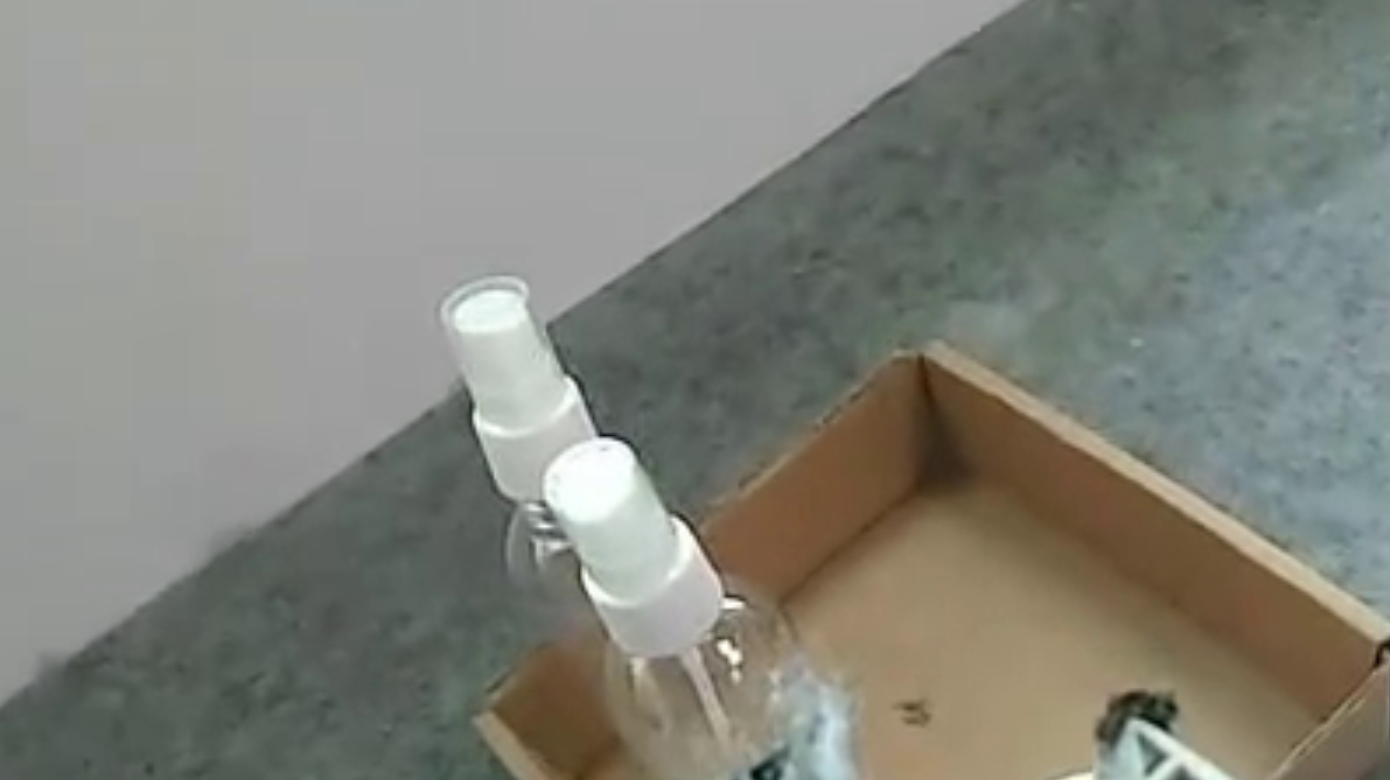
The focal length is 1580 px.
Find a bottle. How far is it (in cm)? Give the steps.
Position in the image: (530, 414)
Edges: (488, 461), (593, 434)
Size in the image = √((593 − 488)² + (461 − 434)²) = 108 px
Actual size ≈ 2.1 cm
Distance = focal length × actual size ÷ size in the image = 1580 × 2.1 ÷ 108 = 30.7 cm
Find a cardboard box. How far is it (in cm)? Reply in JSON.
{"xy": [975, 561], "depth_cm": 41.5}
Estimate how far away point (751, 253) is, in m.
0.52
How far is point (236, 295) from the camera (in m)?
0.46
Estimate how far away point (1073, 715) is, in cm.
37.9
